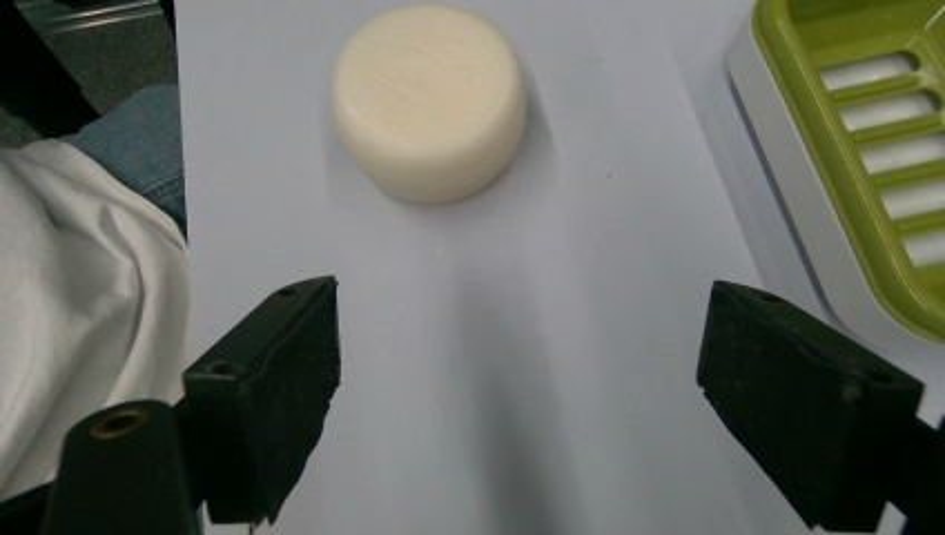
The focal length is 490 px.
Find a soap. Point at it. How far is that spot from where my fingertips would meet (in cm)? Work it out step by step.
Where the fingertips would meet: pixel (510, 295), depth: about 11.2 cm
Soap: pixel (431, 101), depth: about 15.2 cm
Ahead = object depth - fingertip depth = 15.2 - 11.2 = 4.0 cm
Right of the fingertips: about -2.2 cm
Down from the fingertips: about -5.9 cm
Distance = sqrt(ahead^2 + right^2 + down^2) = sqrt(4.0^2 + (-2.2)^2 + (-5.9)^2) = 7.5 cm
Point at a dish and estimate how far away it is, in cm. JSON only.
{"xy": [881, 143], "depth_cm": 17.2}
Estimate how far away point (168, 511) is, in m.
0.047
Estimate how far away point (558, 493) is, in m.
0.152
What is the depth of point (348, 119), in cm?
15.3
